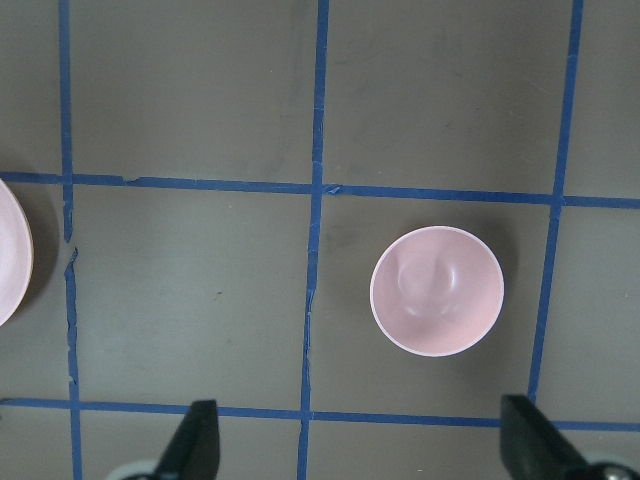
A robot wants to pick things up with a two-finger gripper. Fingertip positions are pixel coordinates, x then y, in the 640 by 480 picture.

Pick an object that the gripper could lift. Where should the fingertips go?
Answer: [[447, 294], [513, 267]]

